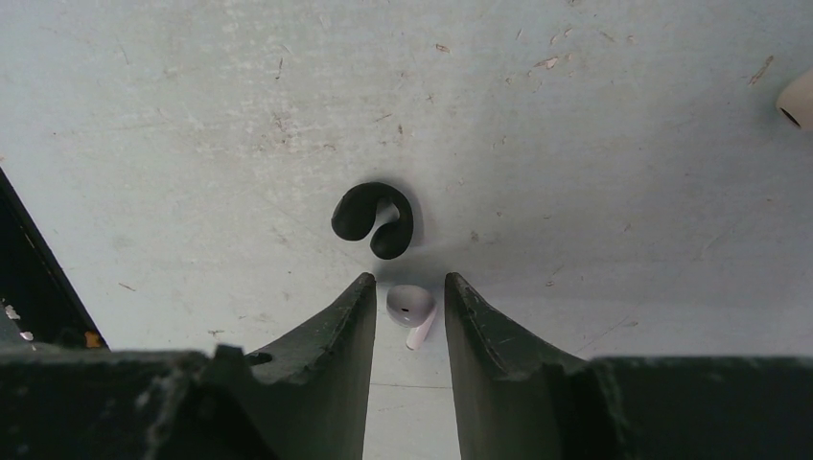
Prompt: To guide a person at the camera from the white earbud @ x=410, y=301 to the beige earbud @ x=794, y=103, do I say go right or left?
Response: right

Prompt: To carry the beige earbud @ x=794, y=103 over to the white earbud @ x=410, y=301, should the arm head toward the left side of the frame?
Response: yes

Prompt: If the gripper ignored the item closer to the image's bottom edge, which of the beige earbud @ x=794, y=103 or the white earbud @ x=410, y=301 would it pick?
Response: the beige earbud

